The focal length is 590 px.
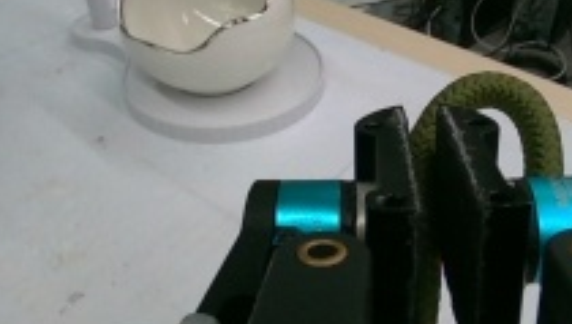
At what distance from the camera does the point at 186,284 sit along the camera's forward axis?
1.170 ft

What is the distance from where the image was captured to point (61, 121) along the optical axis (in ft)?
1.591

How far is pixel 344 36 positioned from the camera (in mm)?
572

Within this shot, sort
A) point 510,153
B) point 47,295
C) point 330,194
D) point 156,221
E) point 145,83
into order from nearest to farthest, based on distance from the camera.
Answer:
point 330,194
point 47,295
point 156,221
point 510,153
point 145,83

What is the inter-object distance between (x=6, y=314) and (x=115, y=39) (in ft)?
0.942

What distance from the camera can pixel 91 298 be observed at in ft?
1.161

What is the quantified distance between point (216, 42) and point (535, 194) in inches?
14.11

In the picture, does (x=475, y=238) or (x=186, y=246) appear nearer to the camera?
(x=475, y=238)

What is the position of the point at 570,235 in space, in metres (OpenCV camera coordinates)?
(0.034, 0.009, 0.068)

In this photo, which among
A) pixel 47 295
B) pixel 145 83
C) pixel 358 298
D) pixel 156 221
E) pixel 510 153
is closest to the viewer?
pixel 358 298

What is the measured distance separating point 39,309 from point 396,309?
1.035ft

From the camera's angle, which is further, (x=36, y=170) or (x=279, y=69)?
(x=279, y=69)

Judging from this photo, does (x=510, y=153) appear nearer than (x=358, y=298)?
No

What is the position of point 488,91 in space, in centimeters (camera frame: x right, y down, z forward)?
(3.2, -1.1, 9.0)

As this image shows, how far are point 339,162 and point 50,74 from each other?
0.275 metres

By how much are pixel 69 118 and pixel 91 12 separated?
0.425ft

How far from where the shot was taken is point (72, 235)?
39.2 centimetres

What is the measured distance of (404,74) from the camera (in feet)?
1.698

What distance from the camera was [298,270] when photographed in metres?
0.065

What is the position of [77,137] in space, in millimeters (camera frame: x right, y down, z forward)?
(-155, -19, 468)

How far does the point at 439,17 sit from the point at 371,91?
1.384 m

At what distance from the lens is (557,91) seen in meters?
0.491

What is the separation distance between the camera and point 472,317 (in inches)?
3.16
